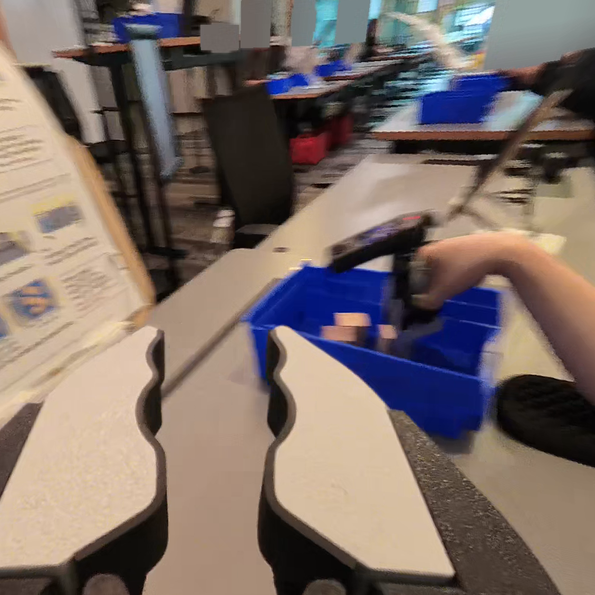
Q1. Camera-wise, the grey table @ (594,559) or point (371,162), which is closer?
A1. The grey table @ (594,559) is nearer.

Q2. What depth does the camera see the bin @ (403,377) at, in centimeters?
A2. Maybe 49.8 centimeters.

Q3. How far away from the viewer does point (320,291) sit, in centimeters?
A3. 72.9 centimeters or so.

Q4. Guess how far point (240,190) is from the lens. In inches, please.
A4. It's about 61.3 inches away.

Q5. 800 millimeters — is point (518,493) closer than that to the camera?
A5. Yes

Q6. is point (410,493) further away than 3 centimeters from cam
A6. Yes

